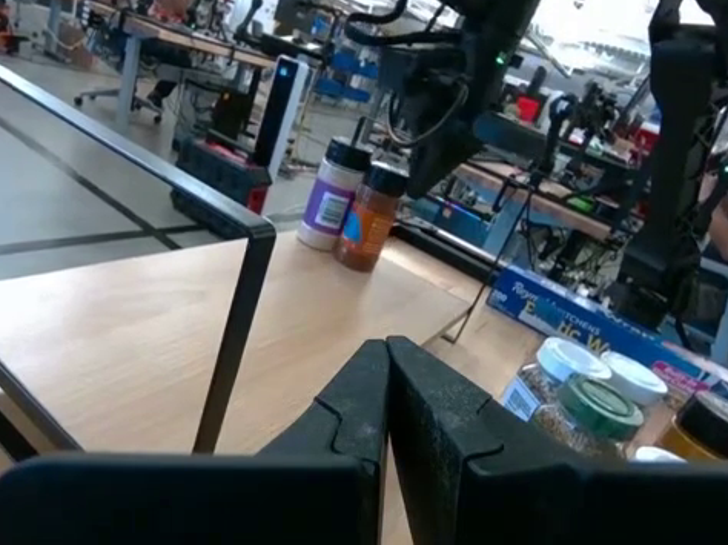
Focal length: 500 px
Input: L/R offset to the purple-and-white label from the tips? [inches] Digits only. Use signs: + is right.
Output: -0.6
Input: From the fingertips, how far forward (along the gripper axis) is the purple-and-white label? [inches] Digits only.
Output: 15.6
